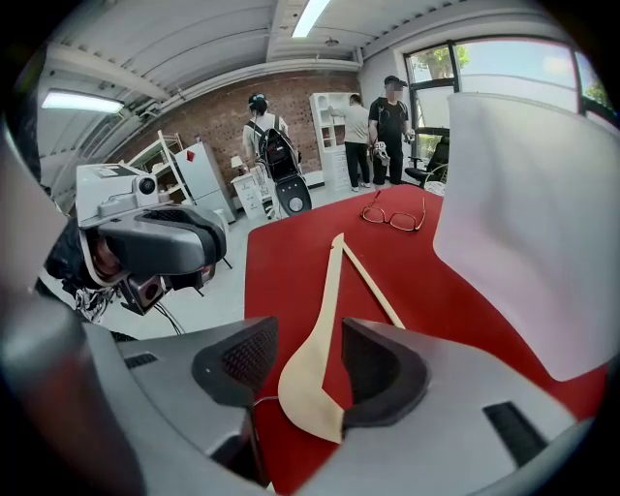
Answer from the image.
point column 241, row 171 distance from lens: 249 centimetres
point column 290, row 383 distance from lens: 12 centimetres
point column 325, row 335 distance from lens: 16 centimetres
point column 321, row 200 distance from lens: 267 centimetres
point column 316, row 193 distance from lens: 300 centimetres
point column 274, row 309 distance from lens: 21 centimetres
